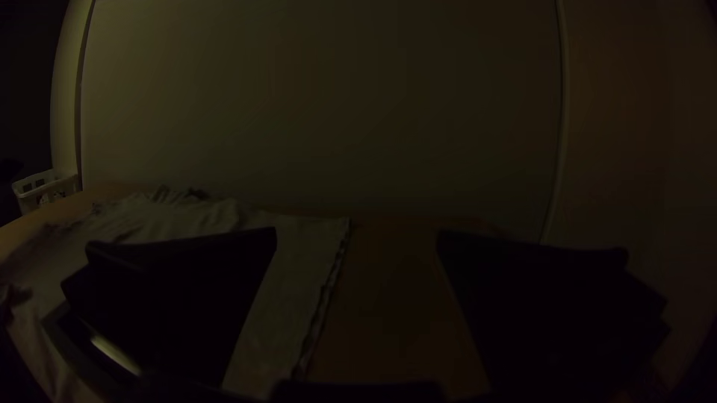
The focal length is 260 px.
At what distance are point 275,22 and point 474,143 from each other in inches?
22.05

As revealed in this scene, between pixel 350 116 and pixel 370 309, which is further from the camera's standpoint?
pixel 350 116

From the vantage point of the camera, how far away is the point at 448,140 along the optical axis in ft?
1.864

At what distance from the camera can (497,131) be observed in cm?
56.0

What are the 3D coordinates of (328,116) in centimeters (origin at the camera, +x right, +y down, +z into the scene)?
(-6.3, -12.0, 56.7)

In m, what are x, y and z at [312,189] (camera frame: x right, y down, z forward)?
(-0.105, 0.045, 0.602)

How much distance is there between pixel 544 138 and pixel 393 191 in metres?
0.446

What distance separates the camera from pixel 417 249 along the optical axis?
39.9 cm

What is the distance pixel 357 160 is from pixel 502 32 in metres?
0.498

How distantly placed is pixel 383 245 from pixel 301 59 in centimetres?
43.5

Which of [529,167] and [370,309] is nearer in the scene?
[370,309]

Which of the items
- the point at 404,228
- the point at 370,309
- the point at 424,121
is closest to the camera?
the point at 370,309

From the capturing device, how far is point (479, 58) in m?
0.524

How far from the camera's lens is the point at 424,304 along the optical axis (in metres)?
0.265

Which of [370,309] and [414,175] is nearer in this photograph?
[370,309]

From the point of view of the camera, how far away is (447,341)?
204mm

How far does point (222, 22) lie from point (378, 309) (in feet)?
2.314

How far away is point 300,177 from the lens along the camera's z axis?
0.598 meters

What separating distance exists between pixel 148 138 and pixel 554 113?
1.197m

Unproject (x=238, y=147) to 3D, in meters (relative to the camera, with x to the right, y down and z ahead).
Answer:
(-0.295, -0.057, 0.591)

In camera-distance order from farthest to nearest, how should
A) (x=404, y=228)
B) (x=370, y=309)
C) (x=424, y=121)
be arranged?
1. (x=424, y=121)
2. (x=404, y=228)
3. (x=370, y=309)

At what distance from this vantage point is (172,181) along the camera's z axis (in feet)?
2.040

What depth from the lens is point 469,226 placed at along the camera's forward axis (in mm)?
490
